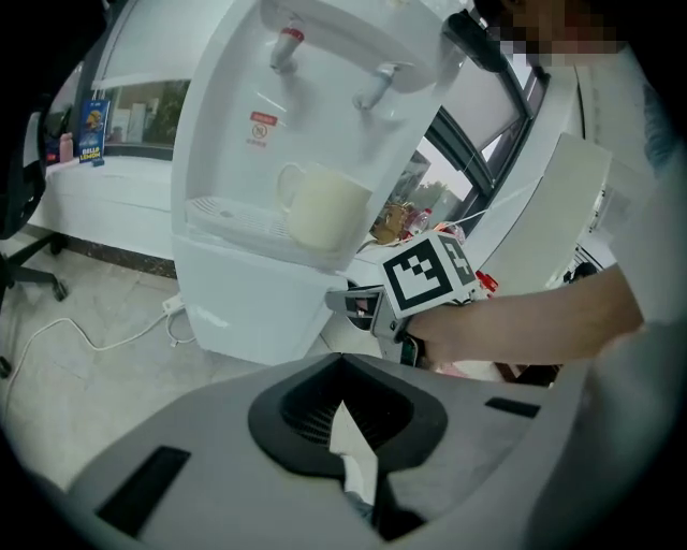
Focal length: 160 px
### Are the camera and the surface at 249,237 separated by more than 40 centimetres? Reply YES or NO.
NO

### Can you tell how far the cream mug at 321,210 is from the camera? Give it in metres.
0.160 metres

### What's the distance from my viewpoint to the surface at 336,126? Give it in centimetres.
16.9 centimetres

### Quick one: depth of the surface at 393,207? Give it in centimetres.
65.1 centimetres

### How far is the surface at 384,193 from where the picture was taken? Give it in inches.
8.9 inches

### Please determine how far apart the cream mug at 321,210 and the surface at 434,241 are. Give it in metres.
0.113 metres

